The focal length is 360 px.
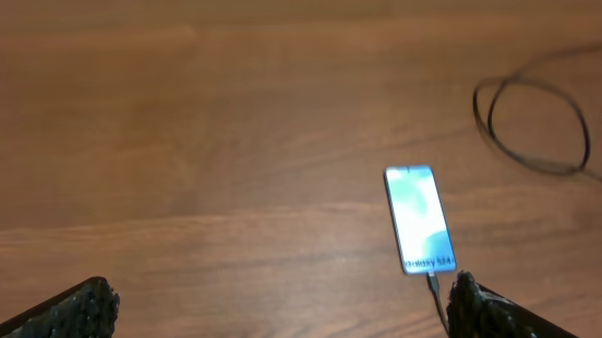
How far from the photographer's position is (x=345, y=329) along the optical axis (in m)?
0.456

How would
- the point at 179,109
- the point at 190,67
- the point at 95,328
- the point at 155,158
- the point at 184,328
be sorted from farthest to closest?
the point at 190,67 → the point at 179,109 → the point at 155,158 → the point at 184,328 → the point at 95,328

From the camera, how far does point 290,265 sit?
1.591ft

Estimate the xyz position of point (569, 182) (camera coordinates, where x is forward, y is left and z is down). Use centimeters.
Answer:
(57.3, -42.6, 2.2)

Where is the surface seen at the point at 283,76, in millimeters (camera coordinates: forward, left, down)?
(619, 32, -160)

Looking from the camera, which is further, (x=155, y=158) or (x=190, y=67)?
(x=190, y=67)

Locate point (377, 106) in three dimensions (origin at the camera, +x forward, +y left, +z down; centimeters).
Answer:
(60.7, -12.9, -10.6)

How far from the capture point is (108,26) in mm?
631

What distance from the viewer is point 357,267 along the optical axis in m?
0.491

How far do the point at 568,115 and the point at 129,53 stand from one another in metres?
0.777

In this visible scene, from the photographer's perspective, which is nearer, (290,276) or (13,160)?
(290,276)

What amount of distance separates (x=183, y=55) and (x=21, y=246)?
38.8 cm

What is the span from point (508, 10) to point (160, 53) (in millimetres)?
685

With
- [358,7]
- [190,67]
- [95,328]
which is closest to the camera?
[95,328]

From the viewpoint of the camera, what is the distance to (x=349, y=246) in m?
0.502

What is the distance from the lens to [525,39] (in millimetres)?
699

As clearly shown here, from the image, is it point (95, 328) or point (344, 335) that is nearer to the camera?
point (95, 328)

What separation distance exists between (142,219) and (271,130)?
0.773 feet

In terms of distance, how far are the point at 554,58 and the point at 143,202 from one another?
2.538 feet

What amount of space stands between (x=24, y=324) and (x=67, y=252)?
1.610 ft

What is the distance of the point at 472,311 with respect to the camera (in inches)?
3.42

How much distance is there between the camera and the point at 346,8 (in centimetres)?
67.4

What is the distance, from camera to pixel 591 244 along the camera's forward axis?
0.532m
